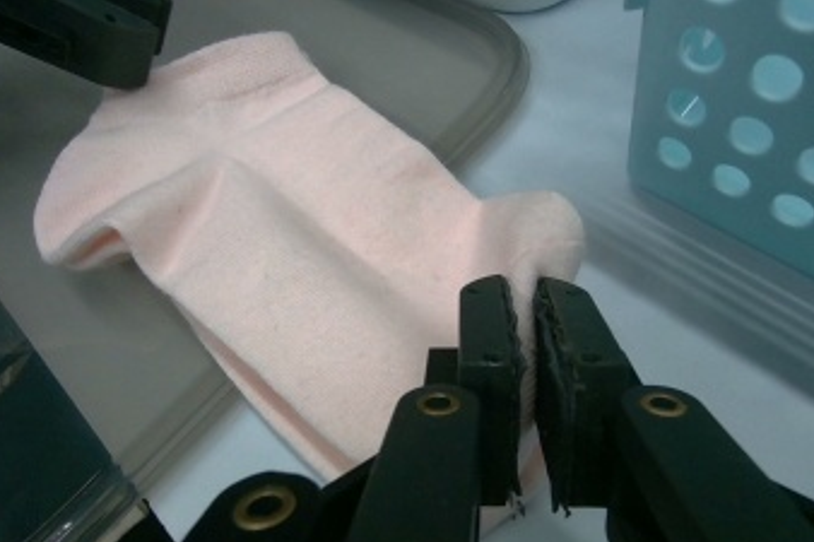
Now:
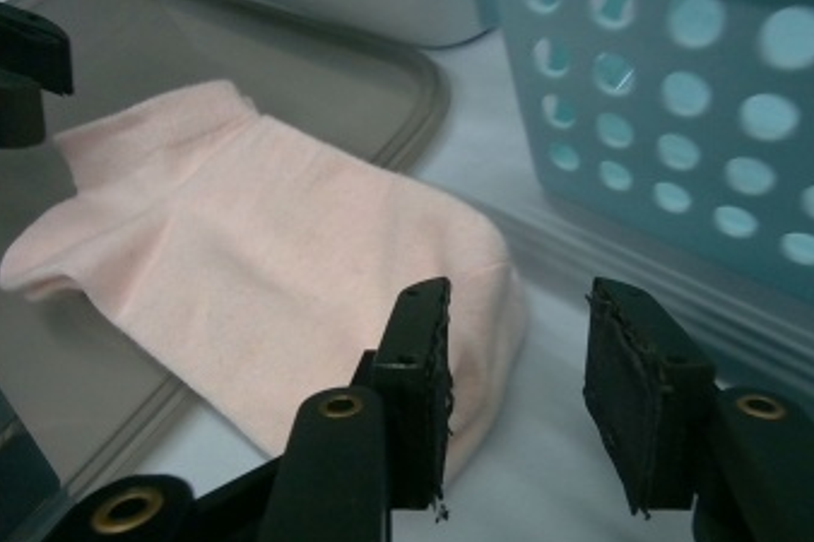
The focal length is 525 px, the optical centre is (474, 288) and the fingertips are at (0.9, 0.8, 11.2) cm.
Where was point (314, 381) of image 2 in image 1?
[382, 360]
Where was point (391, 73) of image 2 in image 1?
[467, 39]
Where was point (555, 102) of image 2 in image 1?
[685, 97]
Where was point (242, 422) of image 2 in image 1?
[298, 402]
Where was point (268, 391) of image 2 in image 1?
[330, 366]
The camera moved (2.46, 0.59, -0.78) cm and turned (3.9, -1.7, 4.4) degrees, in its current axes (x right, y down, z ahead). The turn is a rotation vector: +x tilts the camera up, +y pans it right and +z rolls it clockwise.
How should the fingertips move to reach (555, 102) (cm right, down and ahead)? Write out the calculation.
In image 1: (685, 97)
Lens distortion: small
Corrected for the turn = (685, 97) rotated by (-3.9, 1.7, -4.4) degrees = (684, 119)
Parallax in x = 684 - 555 = 129 px
Pixels from centre = 684 - 474 = 210 px
Depth = (focal length * move right - pixels from centre * move ahead) / parallax = (525 * 2.46 - 210 * (-0.78)) / 129 = (1291.5 - (-163.8)) / 129 = 1455.3 / 129 = 11.3 cm
Right of the camera = (x - centre x) * depth / focal length = (555 - 474) * 11.3 / 525 = 1.7 cm
Down from the camera = (y - centre y) * depth / focal length = (102 - 288) * 11.3 / 525 = -4.0 cm
Offset = (right, down, depth) - fingertips = (1.7, -4.0, 11.3) - (0.9, 0.8, 11.2) = (0.8, -4.8, 0.1) cm
Between the fingers? no
